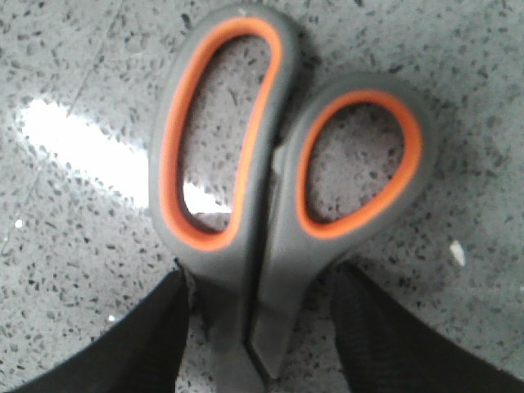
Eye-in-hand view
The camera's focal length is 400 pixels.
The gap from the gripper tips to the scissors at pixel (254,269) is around 0.9 centimetres.
